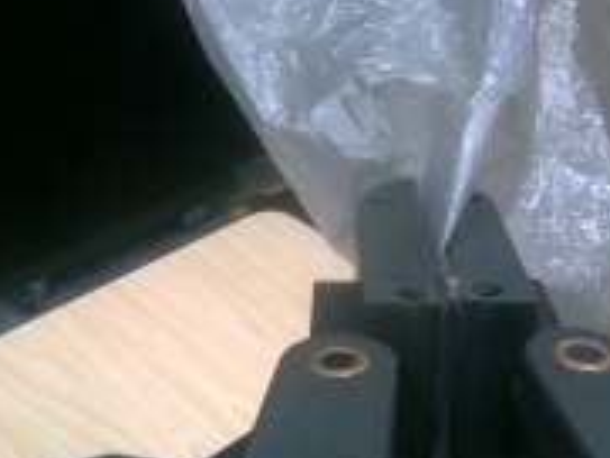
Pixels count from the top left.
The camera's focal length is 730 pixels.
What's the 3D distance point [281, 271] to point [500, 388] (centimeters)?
49.0 cm
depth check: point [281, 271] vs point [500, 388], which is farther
point [281, 271]
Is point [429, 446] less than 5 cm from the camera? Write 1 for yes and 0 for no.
0
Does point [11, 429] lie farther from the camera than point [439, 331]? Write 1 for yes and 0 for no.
1
